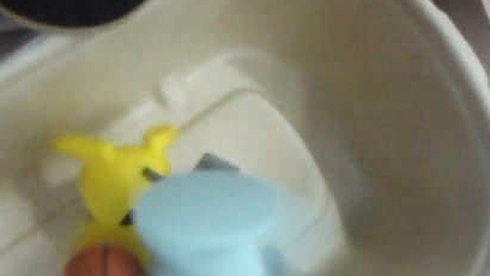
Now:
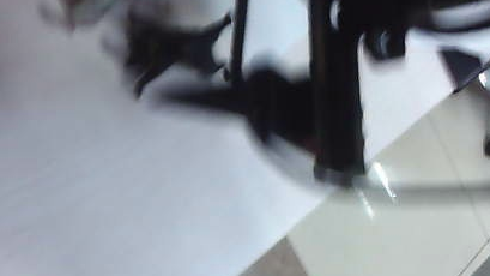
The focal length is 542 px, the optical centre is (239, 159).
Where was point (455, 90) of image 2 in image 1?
out of view
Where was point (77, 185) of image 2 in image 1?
out of view
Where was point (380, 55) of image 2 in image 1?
moved
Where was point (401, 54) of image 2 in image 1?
moved
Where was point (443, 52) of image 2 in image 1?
out of view
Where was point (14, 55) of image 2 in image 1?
out of view
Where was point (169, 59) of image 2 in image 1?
out of view
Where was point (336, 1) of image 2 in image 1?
moved
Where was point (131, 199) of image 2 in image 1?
out of view
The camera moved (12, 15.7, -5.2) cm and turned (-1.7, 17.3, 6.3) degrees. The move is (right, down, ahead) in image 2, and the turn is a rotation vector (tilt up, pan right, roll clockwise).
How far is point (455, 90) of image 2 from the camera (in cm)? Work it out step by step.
In image 1: out of view, so can't triangulate
Estimated depth ≈ 41.0 cm
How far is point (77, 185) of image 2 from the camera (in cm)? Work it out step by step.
In image 1: out of view, so can't triangulate
Estimated depth ≈ 25.2 cm
